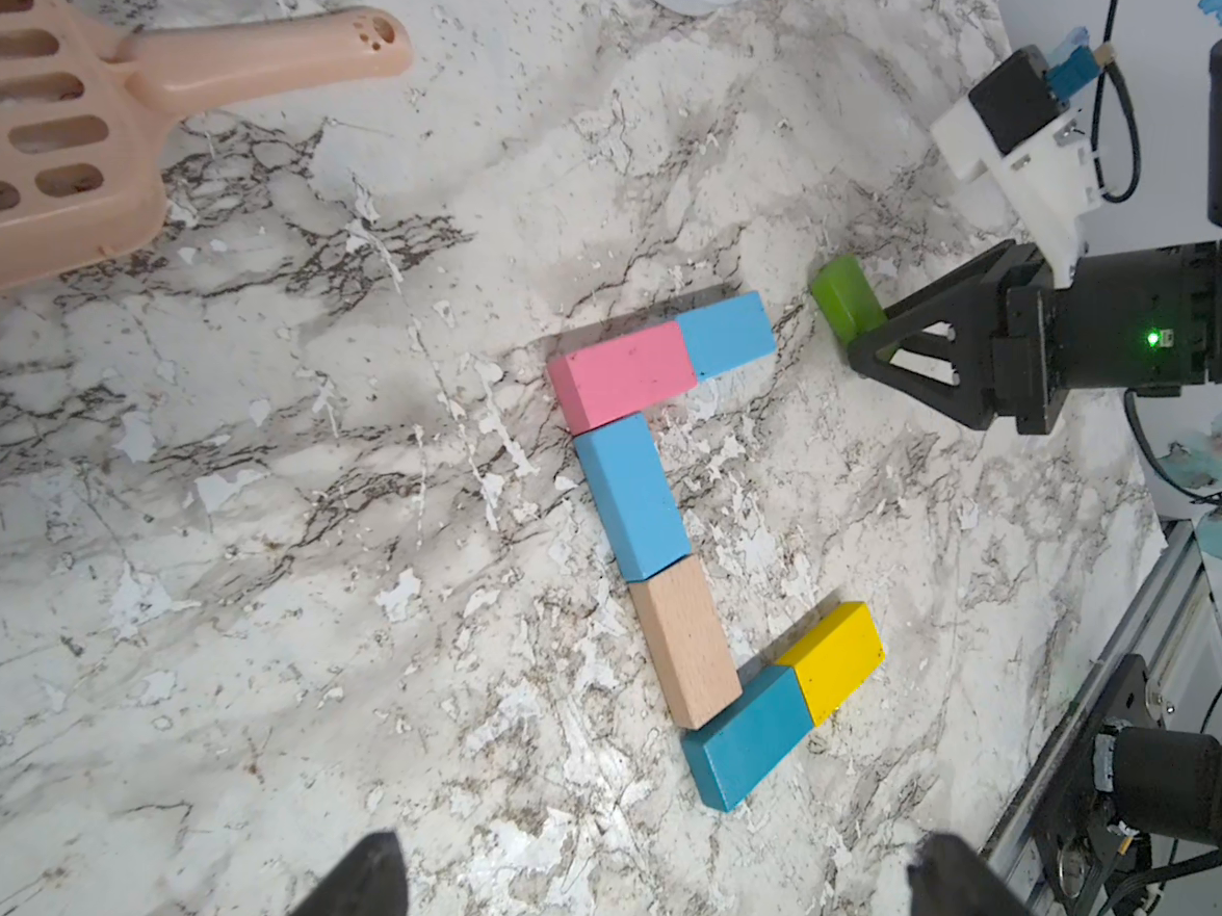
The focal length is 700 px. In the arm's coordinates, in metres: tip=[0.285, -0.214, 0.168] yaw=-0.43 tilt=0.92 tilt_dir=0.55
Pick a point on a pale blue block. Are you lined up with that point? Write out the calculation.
Pale blue block: at (621, 459)
Where the gripper would land, going straight down: (354, 746)
Offset right in the picture ≈ 0.086 m
Offset up in the picture ≈ 0.096 m
Picture right, in the arm's axes = (cos(yaw), sin(yaw)) = (cos(-0.43), sin(-0.43)) = (0.909, -0.417)
Picture up, in the arm's axes = (-sin(yaw), cos(yaw)) = (0.417, 0.909)
Move = offset right × picture right + offset up × picture up = 0.086 × (0.909, -0.417) + 0.096 × (0.417, 0.909) = (0.118, 0.051) m
Goal = tip + move = (0.285, -0.214) + (0.118, 0.051) = (0.403, -0.163) m
Distance to move = √(0.118² + 0.051²) = 0.129 m
Lined up (within 0.02 m)? 0.129 ≥ 0.02, so no
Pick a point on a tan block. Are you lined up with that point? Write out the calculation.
Tan block: at (677, 605)
Where the gripper would land, going straight down: (354, 746)
Offset right in the picture ≈ 0.115 m
Offset up in the picture ≈ 0.044 m
Picture right, in the arm's axes = (cos(yaw), sin(yaw)) = (cos(-0.43), sin(-0.43)) = (0.909, -0.417)
Picture up, in the arm's axes = (-sin(yaw), cos(yaw)) = (0.417, 0.909)
Move = offset right × picture right + offset up × picture up = 0.115 × (0.909, -0.417) + 0.044 × (0.417, 0.909) = (0.123, -0.008) m
Goal = tip + move = (0.285, -0.214) + (0.123, -0.008) = (0.408, -0.222) m
Distance to move = √(0.123² + (-0.008)²) = 0.123 m
Lined up (within 0.02 m)? 0.123 ≥ 0.02, so no
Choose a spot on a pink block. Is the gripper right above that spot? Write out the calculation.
Pink block: at (628, 371)
Where the gripper would land, going straight down: (354, 746)
Offset right in the picture ≈ 0.088 m
Offset up in the picture ≈ 0.130 m
Picture right, in the arm's axes = (cos(yaw), sin(yaw)) = (cos(-0.43), sin(-0.43)) = (0.909, -0.417)
Picture up, in the arm's axes = (-sin(yaw), cos(yaw)) = (0.417, 0.909)
Move = offset right × picture right + offset up × picture up = 0.088 × (0.909, -0.417) + 0.130 × (0.417, 0.909) = (0.134, 0.081) m
Goal = tip + move = (0.285, -0.214) + (0.134, 0.081) = (0.419, -0.133) m
Distance to move = √(0.134² + 0.081²) = 0.157 m
Lined up (within 0.02 m)? 0.157 ≥ 0.02, so no
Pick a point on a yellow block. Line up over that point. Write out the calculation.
Yellow block: at (836, 653)
Where the gripper would land, going straight down: (354, 746)
Offset right in the picture ≈ 0.211 m
Offset up in the picture ≈ 0.027 m
Picture right, in the arm's axes = (cos(yaw), sin(yaw)) = (cos(-0.43), sin(-0.43)) = (0.909, -0.417)
Picture up, in the arm's axes = (-sin(yaw), cos(yaw)) = (0.417, 0.909)
Move = offset right × picture right + offset up × picture up = 0.211 × (0.909, -0.417) + 0.027 × (0.417, 0.909) = (0.203, -0.063) m
Goal = tip + move = (0.285, -0.214) + (0.203, -0.063) = (0.488, -0.277) m
Distance to move = √(0.203² + (-0.063)²) = 0.213 m
Lined up before the move (within 0.02 m)? 0.213 ≥ 0.02, so no
